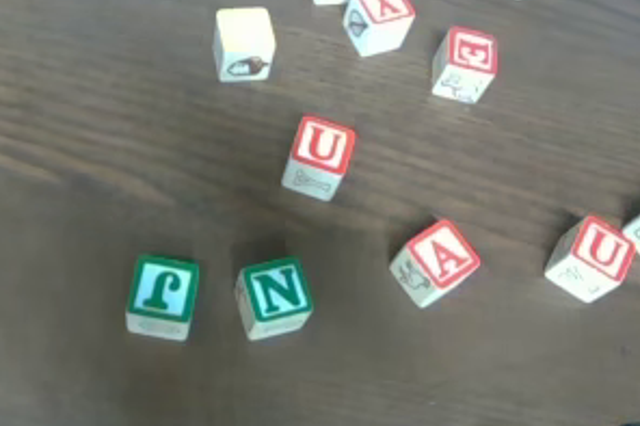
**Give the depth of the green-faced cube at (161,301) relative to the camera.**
0.328 meters

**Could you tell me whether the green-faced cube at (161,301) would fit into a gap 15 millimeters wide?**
No

